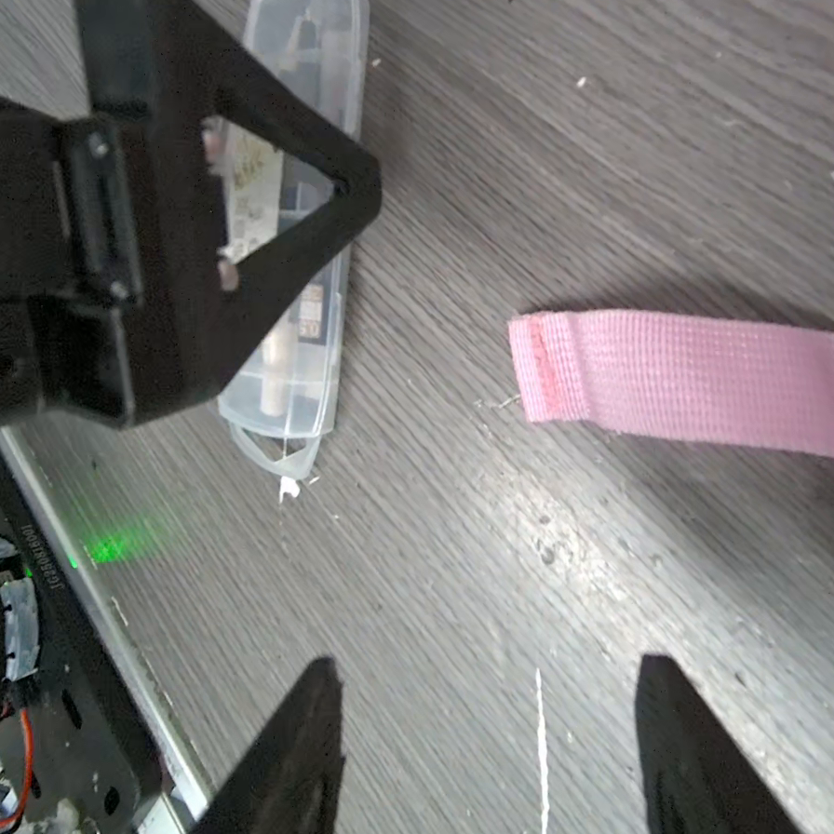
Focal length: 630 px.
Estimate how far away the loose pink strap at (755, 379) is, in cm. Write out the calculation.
Actual span ≈ 2.5 cm
Opposite edges: (750, 447), (760, 323)
Span in pixels = sqrt((760 - 750)^2 + (447 - 323)^2) = 124 px
Depth = focal length * actual span / span in pixels = 630 * 2.5 / 124 = 12.7 cm
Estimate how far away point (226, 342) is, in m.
0.124
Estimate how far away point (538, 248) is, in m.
0.165
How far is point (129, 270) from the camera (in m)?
0.104
